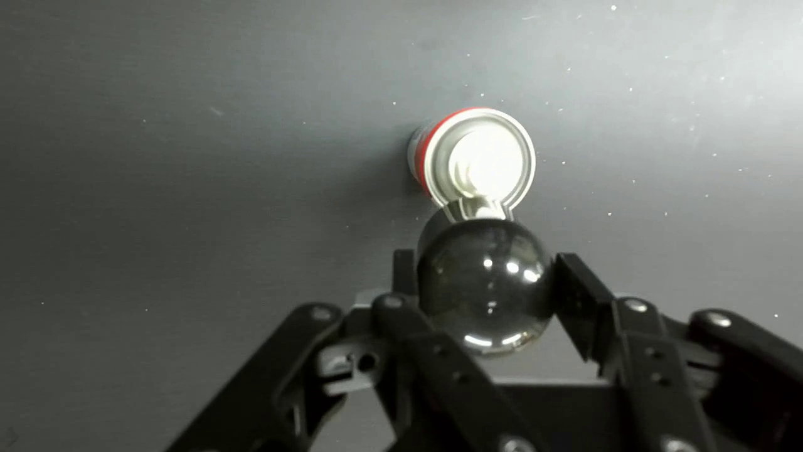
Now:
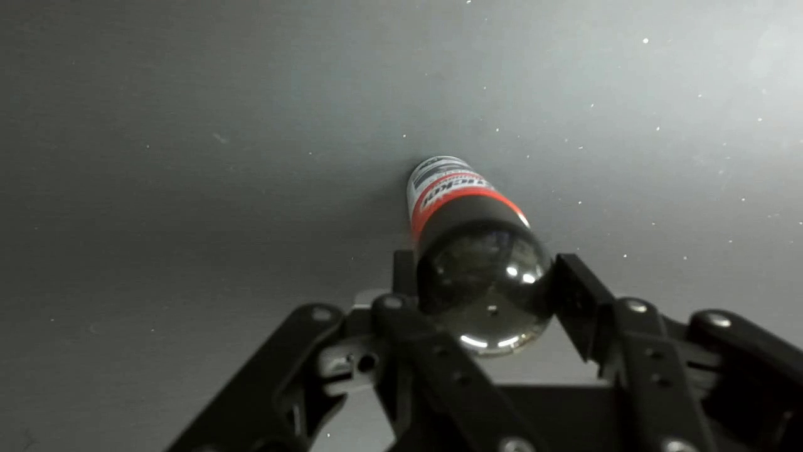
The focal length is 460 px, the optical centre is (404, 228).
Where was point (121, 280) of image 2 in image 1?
[116, 259]
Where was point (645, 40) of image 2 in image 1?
[613, 7]
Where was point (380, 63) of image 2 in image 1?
[369, 34]
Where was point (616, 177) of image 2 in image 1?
[596, 137]
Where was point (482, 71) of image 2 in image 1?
[466, 40]
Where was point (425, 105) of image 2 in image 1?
[413, 73]
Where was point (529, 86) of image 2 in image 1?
[509, 53]
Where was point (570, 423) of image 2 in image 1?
on the gripper
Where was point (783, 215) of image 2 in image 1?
[752, 168]
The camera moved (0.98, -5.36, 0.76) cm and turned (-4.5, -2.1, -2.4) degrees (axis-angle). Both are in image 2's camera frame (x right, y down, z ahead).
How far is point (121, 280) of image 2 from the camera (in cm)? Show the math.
In image 1: (116, 259)
Lens distortion: small
Without the rotation = (116, 259) rotated by (4.5, 2.1, 2.4) degrees = (139, 211)
Disparity in y = 211 - 280 = -69 px
Pixels from centre = 211 - 228 = -17 px
Depth = (focal length × move down - pixels from centre × move ahead) / disparity = (460 × (-5.36) - (-17) × 0.76) / (-69) = (-2465.6 - (-12.92)) / (-69) = -2452.68 / (-69) = 35.5 cm
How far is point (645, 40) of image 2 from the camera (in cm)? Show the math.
In image 1: (613, 7)
Lens distortion: small
Without the rotation = (613, 7) rotated by (4.5, 2.1, 2.4) degrees = (654, -34)
Disparity in y = -34 - 40 = -74 px
Pixels from centre = -34 - 228 = -262 px
Depth = (focal length × move down - pixels from centre × move ahead) / disparity = (460 × (-5.36) - (-262) × 0.76) / (-74) = (-2465.6 - (-199.12)) / (-74) = -2266.48 / (-74) = 30.6 cm
